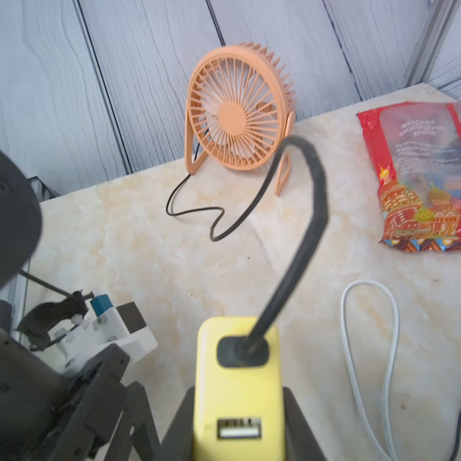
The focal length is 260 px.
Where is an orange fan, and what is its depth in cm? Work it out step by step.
Location: (239, 111)
Edge pixels: (186, 109), (293, 105)
Size in pixels = √((293 − 186)² + (109 − 105)²) = 107 px
True size ≈ 13.3 cm
Depth = focal length × true size / size in pixels = 260 × 13.3 / 107 = 32.3 cm
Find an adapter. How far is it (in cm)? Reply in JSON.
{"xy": [237, 383], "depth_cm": 7.2}
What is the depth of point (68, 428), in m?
0.108
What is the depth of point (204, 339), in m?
0.077
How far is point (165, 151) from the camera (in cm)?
43.1
